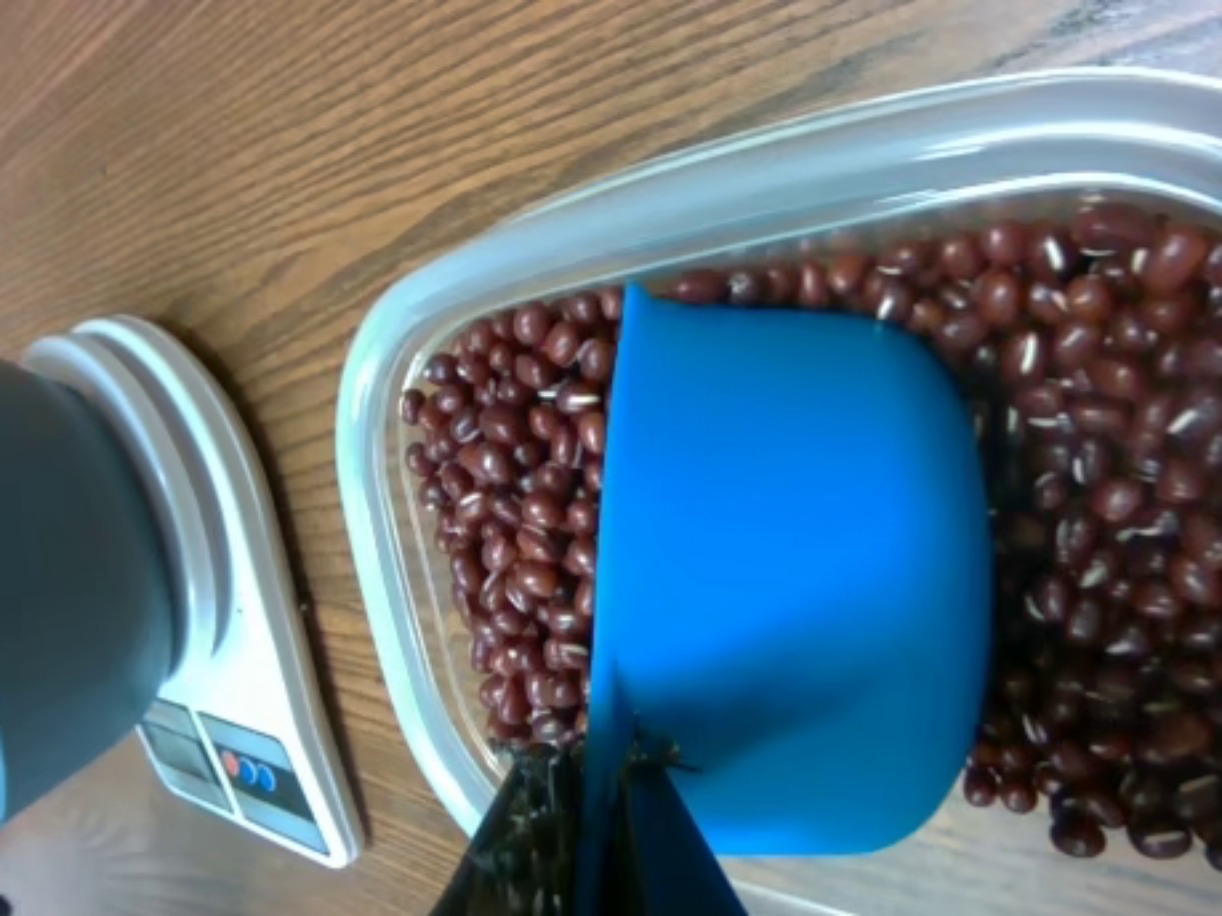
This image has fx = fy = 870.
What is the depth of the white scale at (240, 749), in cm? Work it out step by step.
True size ≈ 22.0 cm
Edges: (110, 316), (276, 842)
Size in pixels = √((276 - 110)² + (842 - 316)²) = 552 px
Distance from the camera = focal length × true size / size in pixels = 870 × 22.0 / 552 = 34.7 cm
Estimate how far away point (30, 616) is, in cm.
24.4
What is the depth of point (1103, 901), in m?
0.17
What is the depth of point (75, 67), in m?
0.33
